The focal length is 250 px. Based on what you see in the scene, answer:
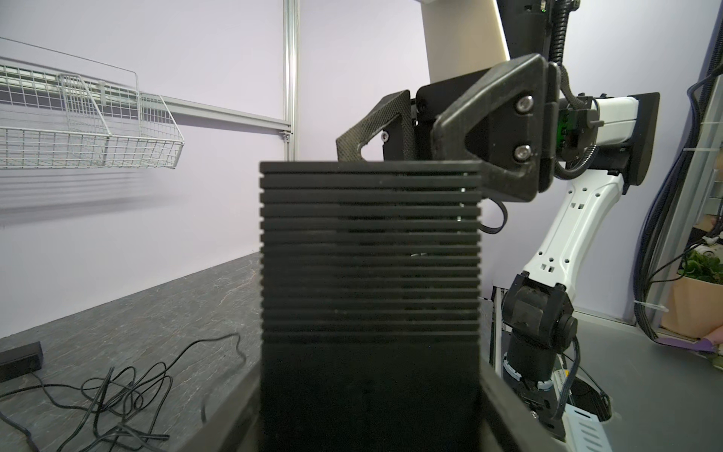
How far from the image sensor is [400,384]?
2.73 inches

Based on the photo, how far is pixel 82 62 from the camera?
1.487 ft

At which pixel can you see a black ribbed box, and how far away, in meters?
(369, 274), 0.069 meters

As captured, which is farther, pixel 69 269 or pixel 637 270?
pixel 637 270

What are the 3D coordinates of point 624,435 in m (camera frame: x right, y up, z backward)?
(0.331, -0.256, -0.326)

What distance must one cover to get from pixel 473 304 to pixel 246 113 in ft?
2.733

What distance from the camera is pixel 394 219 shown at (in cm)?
7.0

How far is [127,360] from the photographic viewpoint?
1.260 feet

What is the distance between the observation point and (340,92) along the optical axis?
0.831 metres

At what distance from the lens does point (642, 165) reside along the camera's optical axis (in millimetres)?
368

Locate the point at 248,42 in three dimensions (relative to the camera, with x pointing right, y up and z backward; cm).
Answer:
(-33.9, 48.5, -73.5)

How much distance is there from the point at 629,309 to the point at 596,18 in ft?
1.975

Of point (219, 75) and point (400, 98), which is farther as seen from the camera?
point (219, 75)

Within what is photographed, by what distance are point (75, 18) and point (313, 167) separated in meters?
0.691

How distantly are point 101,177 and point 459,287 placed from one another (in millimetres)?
730

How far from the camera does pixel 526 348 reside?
373 mm

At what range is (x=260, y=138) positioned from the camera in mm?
833

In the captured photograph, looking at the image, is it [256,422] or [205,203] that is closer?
[256,422]
